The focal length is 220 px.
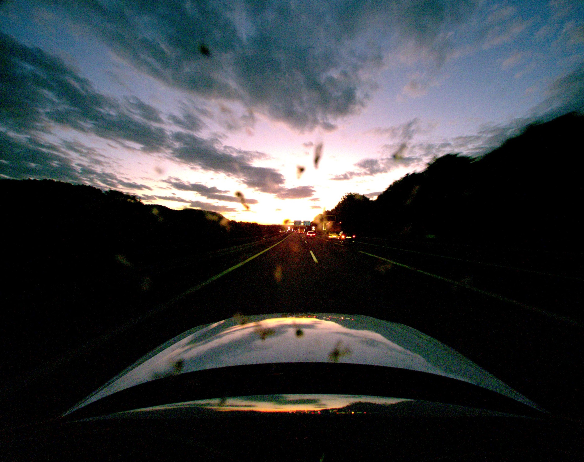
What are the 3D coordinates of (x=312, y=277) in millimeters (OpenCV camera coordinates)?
(549, 1572, 7235)

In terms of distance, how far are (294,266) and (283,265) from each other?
0.75 meters

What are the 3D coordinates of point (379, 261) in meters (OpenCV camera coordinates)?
(4.06, 1.53, 10.66)

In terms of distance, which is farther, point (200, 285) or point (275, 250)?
point (275, 250)

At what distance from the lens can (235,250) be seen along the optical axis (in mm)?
12464

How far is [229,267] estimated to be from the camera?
32.6 ft

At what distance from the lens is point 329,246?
2202cm

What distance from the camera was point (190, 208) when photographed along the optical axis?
1087cm

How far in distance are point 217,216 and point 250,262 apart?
3.27 metres

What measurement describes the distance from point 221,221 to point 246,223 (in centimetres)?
874

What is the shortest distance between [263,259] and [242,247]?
8.43 feet

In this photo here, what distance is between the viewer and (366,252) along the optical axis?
15353 mm

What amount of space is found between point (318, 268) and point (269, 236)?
63.5 ft

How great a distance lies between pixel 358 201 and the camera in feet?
229

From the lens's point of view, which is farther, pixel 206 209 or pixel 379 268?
pixel 206 209

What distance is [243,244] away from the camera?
15.1 meters

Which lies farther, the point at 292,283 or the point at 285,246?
the point at 285,246

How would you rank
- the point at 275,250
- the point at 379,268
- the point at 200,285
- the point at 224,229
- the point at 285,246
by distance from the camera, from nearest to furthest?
the point at 200,285 → the point at 379,268 → the point at 224,229 → the point at 275,250 → the point at 285,246

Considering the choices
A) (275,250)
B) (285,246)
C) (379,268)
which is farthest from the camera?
(285,246)

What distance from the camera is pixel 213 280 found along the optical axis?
683 cm

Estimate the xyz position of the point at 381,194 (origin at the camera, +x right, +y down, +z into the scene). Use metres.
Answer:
(21.69, -8.88, 55.24)

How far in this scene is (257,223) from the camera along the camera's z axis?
22.2m

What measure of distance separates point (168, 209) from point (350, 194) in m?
72.8
